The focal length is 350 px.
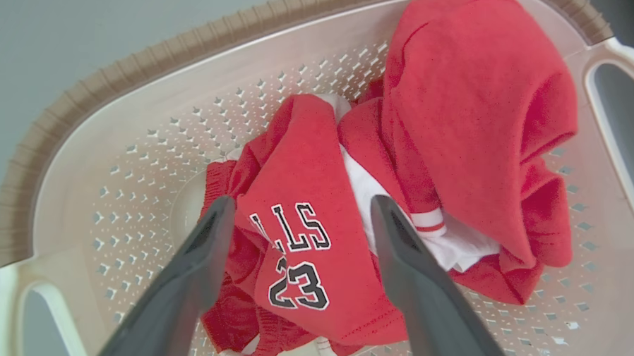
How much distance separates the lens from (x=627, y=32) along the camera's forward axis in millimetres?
311

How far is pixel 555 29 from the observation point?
0.151 metres

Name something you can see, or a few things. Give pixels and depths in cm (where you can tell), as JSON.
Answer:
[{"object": "basket", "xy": [270, 20], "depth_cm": 12.4}, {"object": "clothing", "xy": [467, 105]}]

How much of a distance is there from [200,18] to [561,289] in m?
0.306

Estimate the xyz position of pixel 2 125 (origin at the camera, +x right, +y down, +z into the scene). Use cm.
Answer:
(-22.5, -3.7, 22.6)

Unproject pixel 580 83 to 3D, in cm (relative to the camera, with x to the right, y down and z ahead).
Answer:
(12.2, -4.4, 16.3)

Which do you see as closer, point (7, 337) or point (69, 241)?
point (7, 337)

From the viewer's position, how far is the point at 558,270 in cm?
21.6

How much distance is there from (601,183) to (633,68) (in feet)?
0.198

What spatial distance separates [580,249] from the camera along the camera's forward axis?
204mm

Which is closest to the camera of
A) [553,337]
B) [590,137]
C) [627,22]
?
[590,137]

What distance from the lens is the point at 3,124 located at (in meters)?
0.227

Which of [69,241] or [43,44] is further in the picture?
[43,44]

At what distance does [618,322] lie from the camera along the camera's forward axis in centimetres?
19.0

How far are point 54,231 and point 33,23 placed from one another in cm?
20.1

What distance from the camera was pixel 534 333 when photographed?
0.219 meters

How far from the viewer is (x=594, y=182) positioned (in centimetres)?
18.2

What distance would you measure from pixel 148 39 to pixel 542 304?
32.4cm
